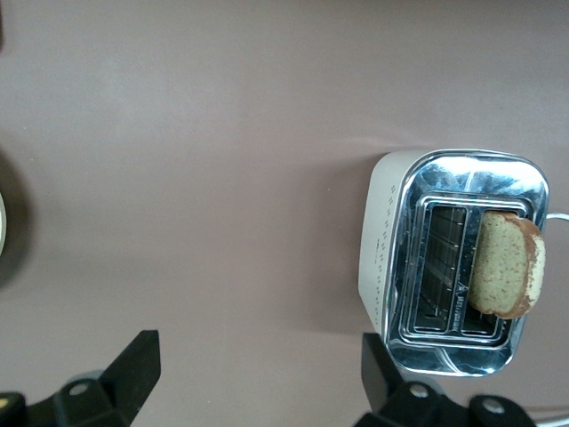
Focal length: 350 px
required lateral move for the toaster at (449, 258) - right
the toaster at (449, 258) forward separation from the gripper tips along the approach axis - 8.2 inches
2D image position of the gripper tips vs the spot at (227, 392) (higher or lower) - higher
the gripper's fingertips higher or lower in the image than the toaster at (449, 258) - lower
